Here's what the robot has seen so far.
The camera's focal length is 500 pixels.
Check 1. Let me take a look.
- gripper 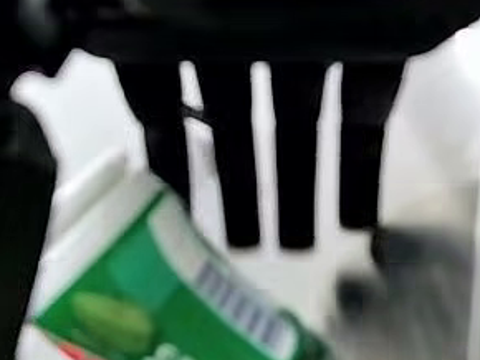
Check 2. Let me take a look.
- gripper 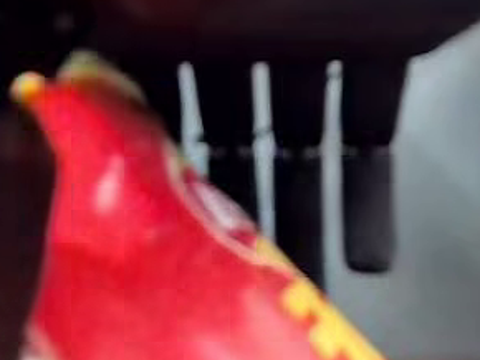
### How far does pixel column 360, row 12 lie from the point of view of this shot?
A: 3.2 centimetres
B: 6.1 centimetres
B: 6.1 centimetres

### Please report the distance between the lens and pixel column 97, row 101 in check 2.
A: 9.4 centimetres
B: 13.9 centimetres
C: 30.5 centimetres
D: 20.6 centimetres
A: 9.4 centimetres

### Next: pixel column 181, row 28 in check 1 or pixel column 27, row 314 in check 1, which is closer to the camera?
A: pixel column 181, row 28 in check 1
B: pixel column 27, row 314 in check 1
B: pixel column 27, row 314 in check 1

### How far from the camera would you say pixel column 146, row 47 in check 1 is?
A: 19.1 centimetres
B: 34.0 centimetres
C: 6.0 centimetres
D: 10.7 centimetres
D: 10.7 centimetres

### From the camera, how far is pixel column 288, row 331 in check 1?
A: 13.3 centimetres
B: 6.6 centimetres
A: 13.3 centimetres

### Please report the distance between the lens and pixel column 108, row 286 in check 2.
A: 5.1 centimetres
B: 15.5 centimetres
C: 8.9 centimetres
C: 8.9 centimetres

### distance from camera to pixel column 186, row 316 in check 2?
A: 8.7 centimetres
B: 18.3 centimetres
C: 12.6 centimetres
A: 8.7 centimetres

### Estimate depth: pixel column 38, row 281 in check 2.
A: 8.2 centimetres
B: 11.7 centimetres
A: 8.2 centimetres

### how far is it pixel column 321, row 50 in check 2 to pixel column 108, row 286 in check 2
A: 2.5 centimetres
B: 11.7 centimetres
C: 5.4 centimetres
C: 5.4 centimetres

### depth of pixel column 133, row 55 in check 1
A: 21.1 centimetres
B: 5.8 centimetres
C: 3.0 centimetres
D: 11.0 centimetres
D: 11.0 centimetres

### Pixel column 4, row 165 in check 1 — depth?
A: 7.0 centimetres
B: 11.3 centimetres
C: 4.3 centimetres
A: 7.0 centimetres

